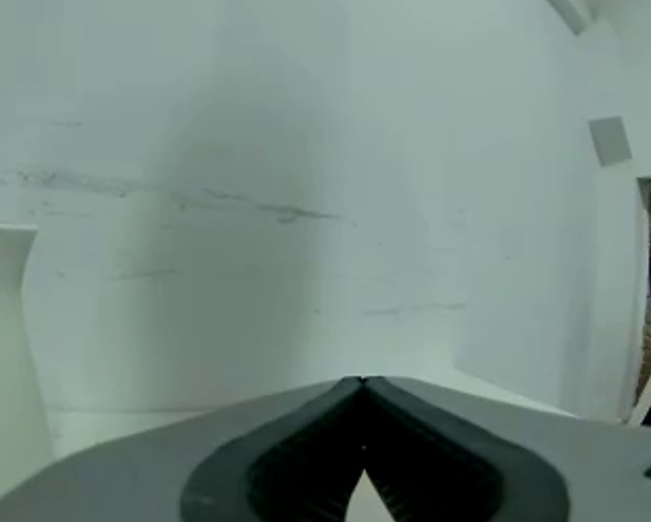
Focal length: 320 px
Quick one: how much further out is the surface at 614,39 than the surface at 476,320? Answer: The offset in depth of the surface at 614,39 relative to the surface at 476,320 is 23 cm.
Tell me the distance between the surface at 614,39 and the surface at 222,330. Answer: The 3D distance between the surface at 614,39 and the surface at 222,330 comes to 192 cm.
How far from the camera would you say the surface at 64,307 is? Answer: The camera sees the surface at 64,307 at a depth of 34 cm.
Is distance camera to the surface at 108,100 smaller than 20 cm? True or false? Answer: false
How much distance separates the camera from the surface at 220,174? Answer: The camera's distance to the surface at 220,174 comes out to 42 cm.
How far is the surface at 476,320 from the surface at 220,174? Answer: The vector from the surface at 476,320 to the surface at 220,174 has a length of 62 cm.
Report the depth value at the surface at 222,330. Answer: Relative to the camera, the surface at 222,330 sits at a depth of 44 cm.
